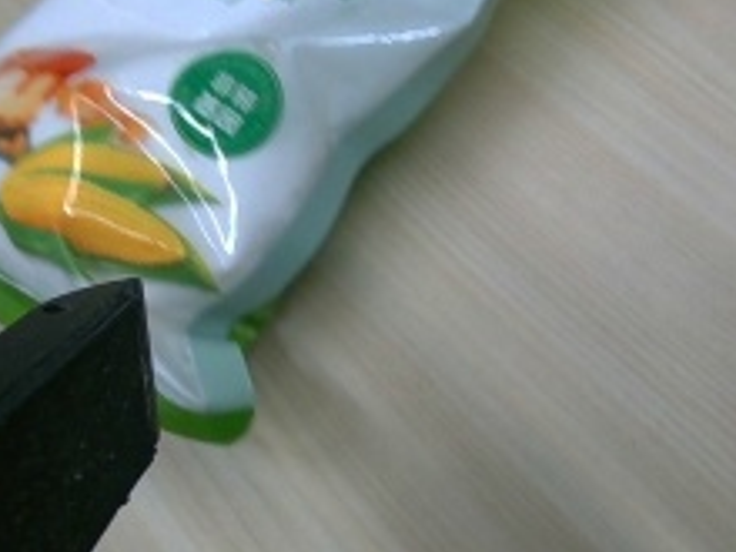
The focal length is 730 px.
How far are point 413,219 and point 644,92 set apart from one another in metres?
0.07

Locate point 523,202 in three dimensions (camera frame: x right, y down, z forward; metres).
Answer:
(0.043, -0.020, 0.195)

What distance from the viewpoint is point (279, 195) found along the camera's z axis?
16.7 cm

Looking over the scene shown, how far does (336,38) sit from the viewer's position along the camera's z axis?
0.17 m

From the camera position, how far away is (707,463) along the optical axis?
0.16 metres

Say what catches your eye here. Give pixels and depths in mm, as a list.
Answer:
- bag (225, 95): 165 mm

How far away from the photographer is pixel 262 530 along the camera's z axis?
0.587 ft

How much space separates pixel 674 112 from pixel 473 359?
90 mm

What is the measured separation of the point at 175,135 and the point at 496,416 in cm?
10.0

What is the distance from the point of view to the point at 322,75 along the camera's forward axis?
170 mm

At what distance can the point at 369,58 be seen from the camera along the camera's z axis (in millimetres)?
173

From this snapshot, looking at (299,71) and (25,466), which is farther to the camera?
(299,71)

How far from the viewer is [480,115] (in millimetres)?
207

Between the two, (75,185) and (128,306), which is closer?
(128,306)

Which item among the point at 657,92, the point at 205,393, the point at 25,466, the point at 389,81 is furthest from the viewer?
the point at 657,92

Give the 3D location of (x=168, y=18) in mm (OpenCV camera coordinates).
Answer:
(-51, -67, 192)

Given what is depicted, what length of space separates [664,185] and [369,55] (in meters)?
0.09

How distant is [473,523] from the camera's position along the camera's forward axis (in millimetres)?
170
